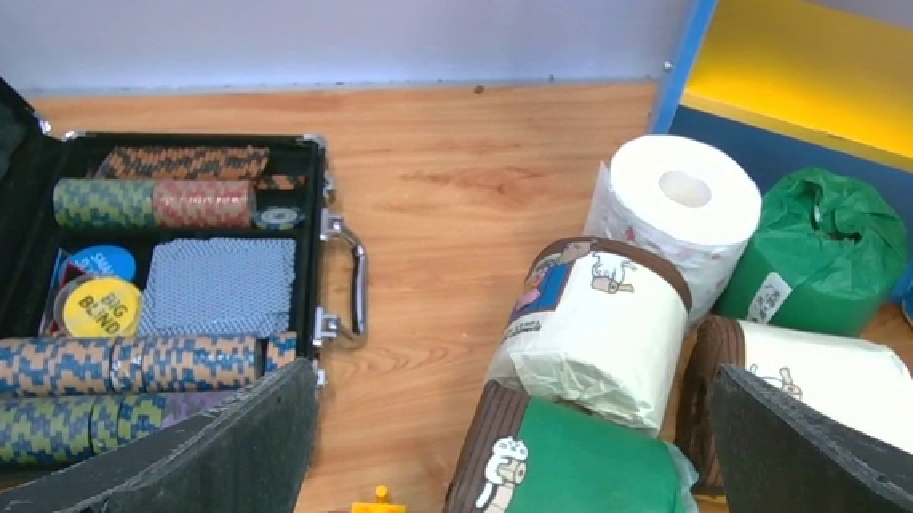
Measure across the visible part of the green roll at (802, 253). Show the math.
True span: about 9.3 cm
Endpoints: (755, 232), (887, 292)
Span in the image = sqrt((887 - 755)^2 + (292 - 232)^2) = 145 px
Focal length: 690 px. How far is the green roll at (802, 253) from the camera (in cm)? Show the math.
Depth = focal length * true span / span in the image = 690 * 9.3 / 145 = 44.3 cm
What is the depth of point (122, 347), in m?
0.427
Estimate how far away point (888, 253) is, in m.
0.463
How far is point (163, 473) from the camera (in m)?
0.084
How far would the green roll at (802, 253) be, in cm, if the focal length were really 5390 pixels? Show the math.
Depth = focal length * true span / span in the image = 5390 * 9.3 / 145 = 345.7 cm
